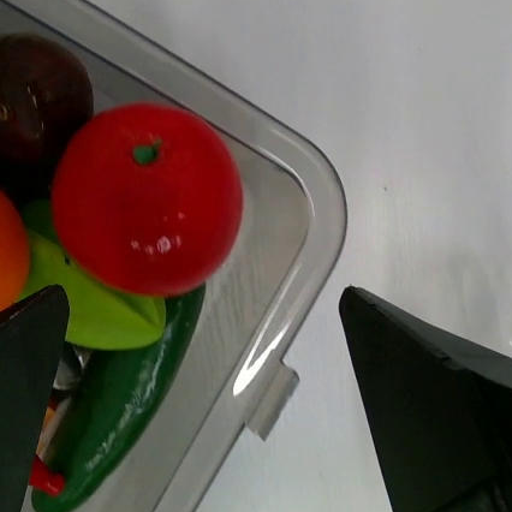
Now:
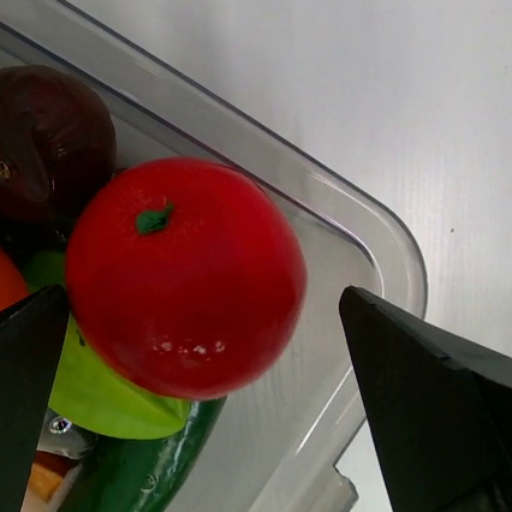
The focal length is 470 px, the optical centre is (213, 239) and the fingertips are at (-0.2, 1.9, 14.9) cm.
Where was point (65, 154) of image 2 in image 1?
[52, 99]
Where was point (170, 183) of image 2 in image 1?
[151, 123]
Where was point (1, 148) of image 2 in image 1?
[1, 94]
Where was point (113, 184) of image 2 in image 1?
[94, 124]
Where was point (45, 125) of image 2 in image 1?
[36, 75]
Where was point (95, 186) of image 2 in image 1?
[76, 128]
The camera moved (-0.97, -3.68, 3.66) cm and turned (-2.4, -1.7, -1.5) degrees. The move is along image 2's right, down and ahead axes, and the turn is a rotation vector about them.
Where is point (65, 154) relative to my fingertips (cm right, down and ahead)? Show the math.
Match in image 1: (52, 99)
Lens distortion: small
Without the rotation = (52, 99) rotated by (2.4, 1.7, 1.5) degrees = (69, 75)
Disparity in y = 75 − 154 = -79 px
Pixels from centre = 75 − 239 = -164 px
Depth = (focal length × move down − pixels from centre × move ahead) / disparity = (470 × (-3.68) − (-164) × 3.66) / (-79) = (-1729.6 − (-600.24)) / (-79) = -1129.36 / (-79) = 14.3 cm
Right of the camera = (x − centre x) × depth / focal length = (65 − 213) × 14.3 / 470 = -4.5 cm
Down from the camera = (y − centre y) × depth / focal length = (154 − 239) × 14.3 / 470 = -2.6 cm
From the fingertips = (right, down, depth) − fingertips = (-4.5, -2.6, 14.3) − (-0.2, 1.9, 14.9) = (-4.3, -4.5, -0.6) cm
Would closing now pinch that exact spot? no
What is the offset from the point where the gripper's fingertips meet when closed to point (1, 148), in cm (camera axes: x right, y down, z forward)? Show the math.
Match in image 1: (1, 94)
Lens distortion: small
Without the rotation = (1, 94) rotated by (2.4, 1.7, 1.5) degrees = (19, 69)
Disparity in y = 69 − 148 = -79 px
Pixels from centre = 69 − 239 = -170 px
Depth = (focal length × move down − pixels from centre × move ahead) / disparity = (470 × (-3.68) − (-170) × 3.66) / (-79) = (-1729.6 − (-622.2)) / (-79) = -1107.4 / (-79) = 14.0 cm
Right of the camera = (x − centre x) × depth / focal length = (1 − 213) × 14.0 / 470 = -6.3 cm
Down from the camera = (y − centre y) × depth / focal length = (148 − 239) × 14.0 / 470 = -2.7 cm
From the fingertips = (right, down, depth) − fingertips = (-6.3, -2.7, 14.0) − (-0.2, 1.9, 14.9) = (-6.1, -4.6, -0.9) cm
Would closing now pinch that exact spot? no
